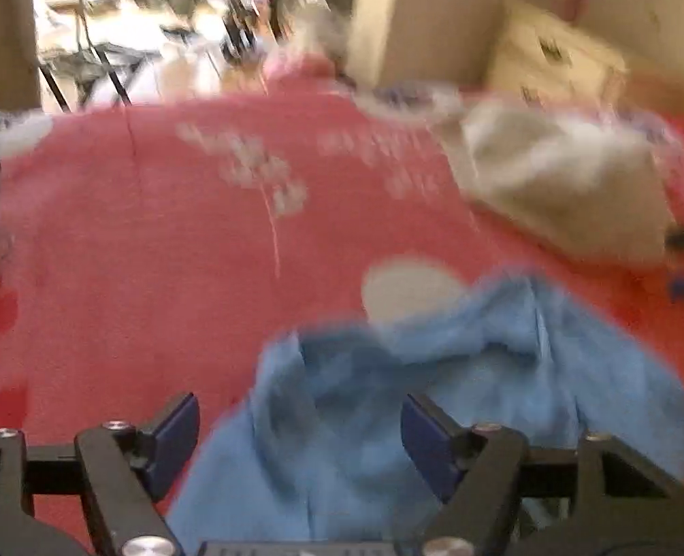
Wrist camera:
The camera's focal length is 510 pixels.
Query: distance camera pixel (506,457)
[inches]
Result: 3.4
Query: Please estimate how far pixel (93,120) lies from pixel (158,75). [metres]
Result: 1.415
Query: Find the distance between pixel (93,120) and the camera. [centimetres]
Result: 51.1
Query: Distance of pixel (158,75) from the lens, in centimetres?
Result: 172.9
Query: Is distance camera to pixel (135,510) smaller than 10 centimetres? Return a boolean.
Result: True
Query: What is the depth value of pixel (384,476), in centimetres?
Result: 27.8
